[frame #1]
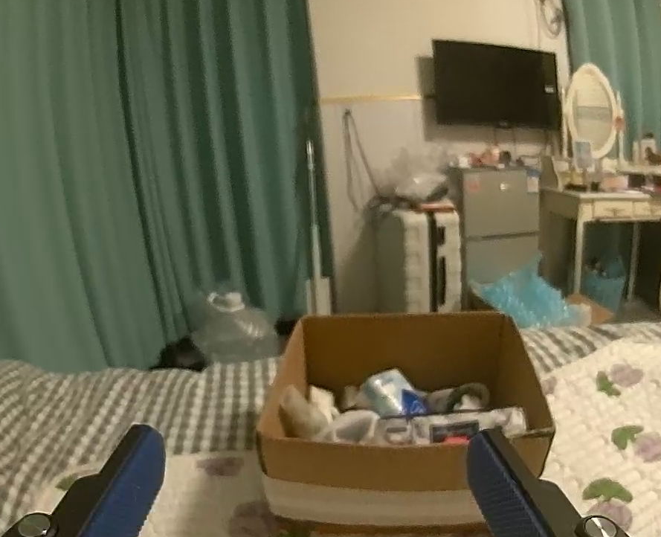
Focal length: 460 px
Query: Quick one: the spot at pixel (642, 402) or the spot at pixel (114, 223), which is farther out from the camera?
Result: The spot at pixel (114, 223).
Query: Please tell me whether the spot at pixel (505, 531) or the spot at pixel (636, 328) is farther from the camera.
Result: The spot at pixel (636, 328).
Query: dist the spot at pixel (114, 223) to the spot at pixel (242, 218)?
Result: 26.3 in.
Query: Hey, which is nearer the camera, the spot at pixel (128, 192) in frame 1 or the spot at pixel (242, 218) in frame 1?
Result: The spot at pixel (128, 192) in frame 1.
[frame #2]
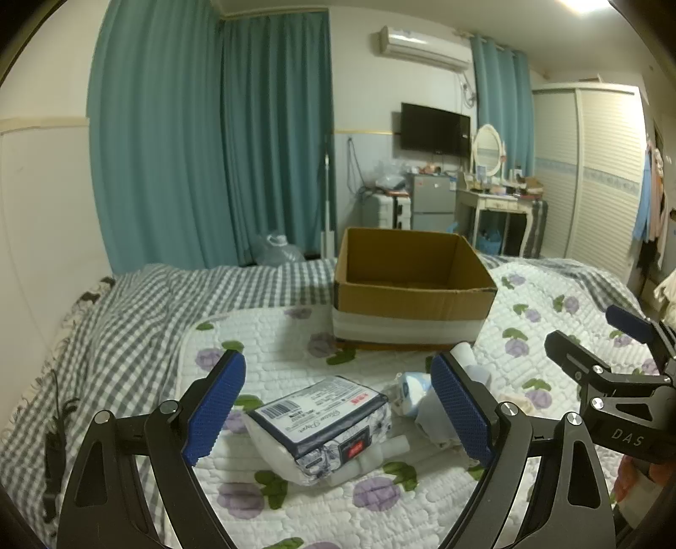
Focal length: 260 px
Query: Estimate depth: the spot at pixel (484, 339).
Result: 14.2 in.
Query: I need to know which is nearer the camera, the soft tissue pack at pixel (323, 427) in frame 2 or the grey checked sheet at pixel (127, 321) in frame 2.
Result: The soft tissue pack.
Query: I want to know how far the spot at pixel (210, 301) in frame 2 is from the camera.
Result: 16.9 in.
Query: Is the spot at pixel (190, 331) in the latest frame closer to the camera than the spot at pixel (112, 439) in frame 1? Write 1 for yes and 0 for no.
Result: 1
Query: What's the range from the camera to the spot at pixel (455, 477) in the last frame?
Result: 7.2 in.
